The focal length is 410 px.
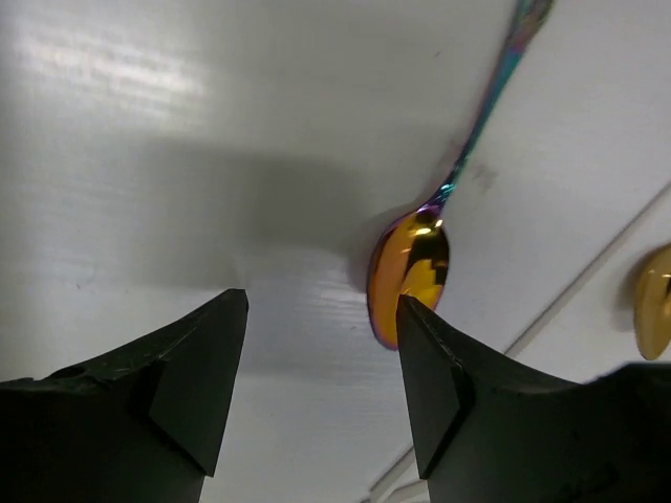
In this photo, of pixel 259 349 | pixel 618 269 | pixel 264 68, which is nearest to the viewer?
pixel 264 68

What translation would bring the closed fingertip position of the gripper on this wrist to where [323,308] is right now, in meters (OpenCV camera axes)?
(0.001, 0.005, 0.020)

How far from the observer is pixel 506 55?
5.53 inches

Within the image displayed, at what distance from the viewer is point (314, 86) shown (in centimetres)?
13.3

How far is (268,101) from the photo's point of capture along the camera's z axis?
132 millimetres

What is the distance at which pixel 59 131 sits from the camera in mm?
124

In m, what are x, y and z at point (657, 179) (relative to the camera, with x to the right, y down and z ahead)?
(0.139, -0.033, 0.175)

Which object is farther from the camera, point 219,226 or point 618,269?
point 618,269

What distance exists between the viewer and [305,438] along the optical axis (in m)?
0.20

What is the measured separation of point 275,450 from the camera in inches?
7.76

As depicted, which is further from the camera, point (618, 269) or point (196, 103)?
point (618, 269)

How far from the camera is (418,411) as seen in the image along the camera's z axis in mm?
105

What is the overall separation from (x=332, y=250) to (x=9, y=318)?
11.8cm

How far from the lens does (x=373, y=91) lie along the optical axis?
0.451 ft

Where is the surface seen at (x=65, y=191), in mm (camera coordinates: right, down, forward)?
(-87, -21, 131)

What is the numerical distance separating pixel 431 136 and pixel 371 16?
4.4 cm

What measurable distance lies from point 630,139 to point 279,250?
5.81 inches

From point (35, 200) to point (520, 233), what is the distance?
0.589 feet

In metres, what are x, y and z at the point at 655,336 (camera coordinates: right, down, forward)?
(0.150, 0.038, 0.191)

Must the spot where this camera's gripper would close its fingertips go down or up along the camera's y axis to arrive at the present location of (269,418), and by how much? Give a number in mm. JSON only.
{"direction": "down", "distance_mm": 58}

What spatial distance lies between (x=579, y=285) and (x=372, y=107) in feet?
0.43

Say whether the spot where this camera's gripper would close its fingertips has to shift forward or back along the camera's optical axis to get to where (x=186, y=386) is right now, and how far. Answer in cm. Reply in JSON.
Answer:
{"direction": "back", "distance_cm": 5.8}

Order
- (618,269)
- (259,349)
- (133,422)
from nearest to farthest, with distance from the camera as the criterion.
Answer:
(133,422) → (259,349) → (618,269)

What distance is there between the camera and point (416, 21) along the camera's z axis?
131mm

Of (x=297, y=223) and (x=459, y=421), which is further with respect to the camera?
(x=297, y=223)

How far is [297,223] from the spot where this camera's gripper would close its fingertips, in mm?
29

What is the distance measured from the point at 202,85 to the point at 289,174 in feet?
0.13
